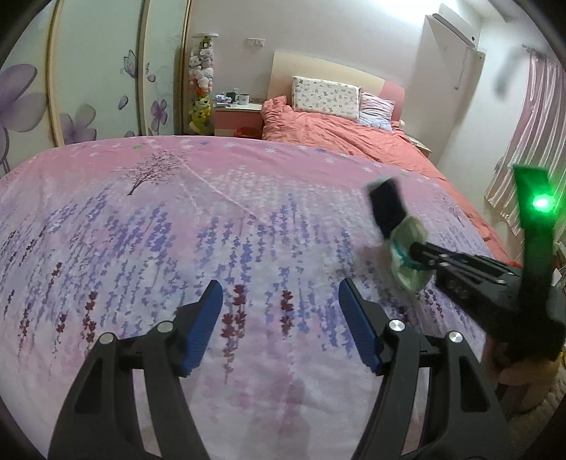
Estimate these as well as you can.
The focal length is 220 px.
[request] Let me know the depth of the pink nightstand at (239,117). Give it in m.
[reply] Approximately 1.686 m.
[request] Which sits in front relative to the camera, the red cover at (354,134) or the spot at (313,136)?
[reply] The spot at (313,136).
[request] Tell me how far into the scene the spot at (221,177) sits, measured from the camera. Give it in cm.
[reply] Approximately 28.4 cm.
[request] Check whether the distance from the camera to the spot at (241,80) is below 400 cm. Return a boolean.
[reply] True
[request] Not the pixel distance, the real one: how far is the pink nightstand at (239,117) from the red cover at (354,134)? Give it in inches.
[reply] Approximately 38.6 in.
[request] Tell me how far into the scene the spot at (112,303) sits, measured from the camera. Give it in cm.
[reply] Approximately 13.0 cm.
